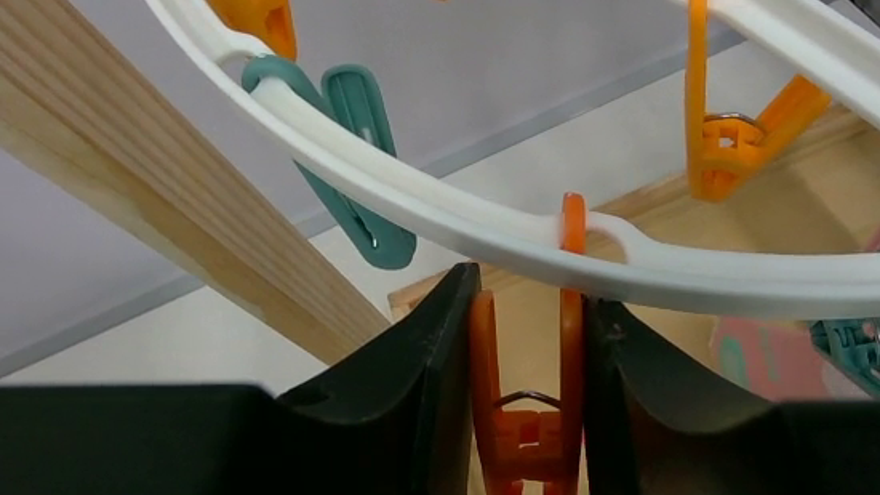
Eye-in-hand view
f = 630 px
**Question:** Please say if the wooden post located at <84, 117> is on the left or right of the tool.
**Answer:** left

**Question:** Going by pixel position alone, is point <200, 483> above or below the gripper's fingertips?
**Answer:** below

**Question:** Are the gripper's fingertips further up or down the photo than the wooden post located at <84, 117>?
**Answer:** down

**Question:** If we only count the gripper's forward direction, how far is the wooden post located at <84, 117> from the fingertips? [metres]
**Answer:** about 0.03 meters

